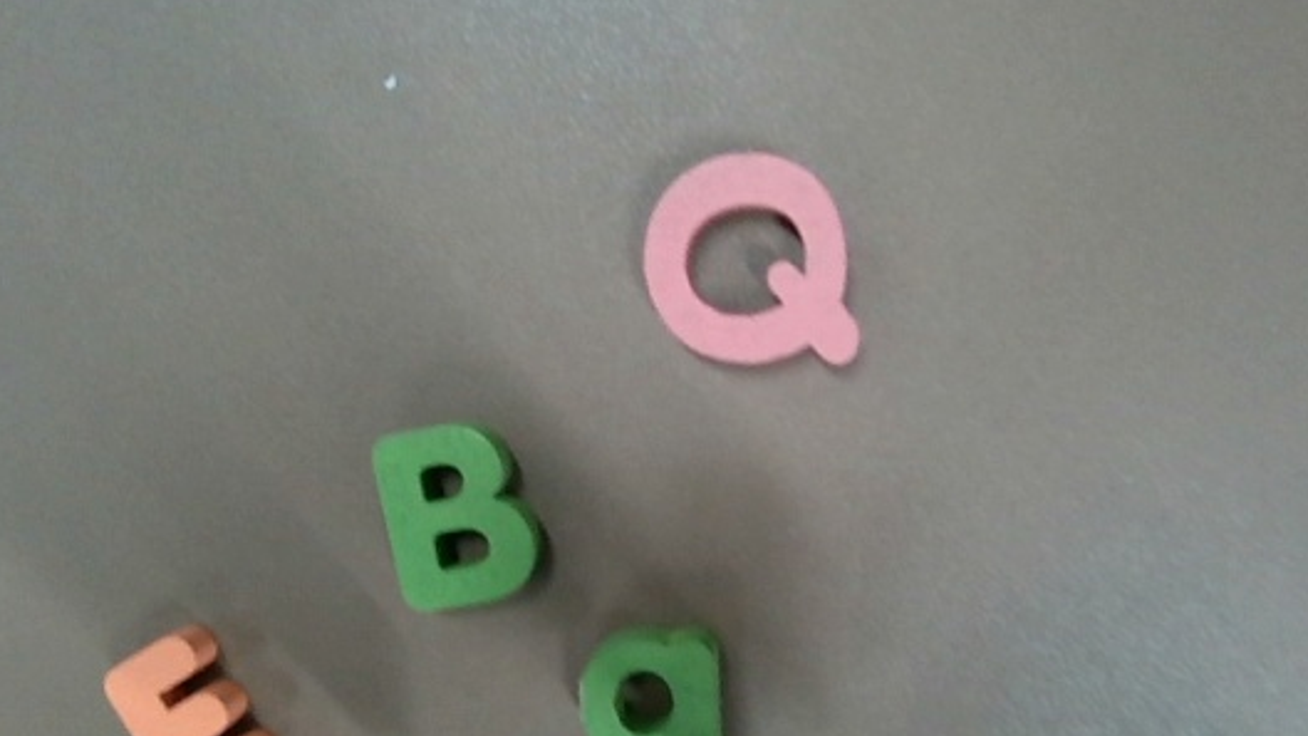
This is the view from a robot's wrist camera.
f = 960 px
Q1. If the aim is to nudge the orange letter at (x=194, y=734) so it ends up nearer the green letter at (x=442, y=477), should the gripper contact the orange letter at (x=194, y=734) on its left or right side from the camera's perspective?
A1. Left.

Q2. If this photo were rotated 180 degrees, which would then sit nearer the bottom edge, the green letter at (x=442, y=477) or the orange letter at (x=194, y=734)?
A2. The green letter.

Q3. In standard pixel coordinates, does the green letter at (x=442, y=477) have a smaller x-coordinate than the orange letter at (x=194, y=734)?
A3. No.

